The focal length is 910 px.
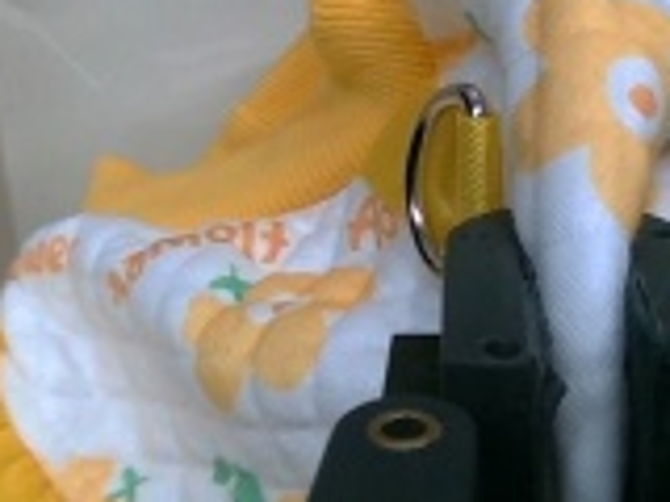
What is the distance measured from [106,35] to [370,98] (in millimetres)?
109

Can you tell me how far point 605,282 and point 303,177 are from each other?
0.085 m

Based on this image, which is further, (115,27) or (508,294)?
(115,27)

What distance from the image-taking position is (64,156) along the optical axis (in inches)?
9.20

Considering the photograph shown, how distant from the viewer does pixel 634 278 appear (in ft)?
0.280

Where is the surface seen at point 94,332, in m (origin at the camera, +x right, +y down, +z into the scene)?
(-0.037, 0.013, 0.150)

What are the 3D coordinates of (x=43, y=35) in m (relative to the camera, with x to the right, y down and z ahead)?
(-0.073, -0.055, 0.243)

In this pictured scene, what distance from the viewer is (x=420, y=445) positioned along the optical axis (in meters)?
0.069

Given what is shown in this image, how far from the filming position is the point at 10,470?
0.485ft

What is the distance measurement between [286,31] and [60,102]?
0.193ft

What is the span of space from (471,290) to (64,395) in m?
0.087

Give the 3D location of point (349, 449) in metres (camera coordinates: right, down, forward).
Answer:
(0.001, 0.015, 0.070)

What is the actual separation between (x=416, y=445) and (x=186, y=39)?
0.617ft

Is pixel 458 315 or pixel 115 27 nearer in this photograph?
pixel 458 315

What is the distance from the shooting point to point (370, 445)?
70mm

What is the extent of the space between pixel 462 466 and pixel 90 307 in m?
0.095

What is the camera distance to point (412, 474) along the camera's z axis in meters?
0.066

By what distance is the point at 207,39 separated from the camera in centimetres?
23.8

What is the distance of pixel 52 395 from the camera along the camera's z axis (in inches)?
5.95

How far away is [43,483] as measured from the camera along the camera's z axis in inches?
5.90
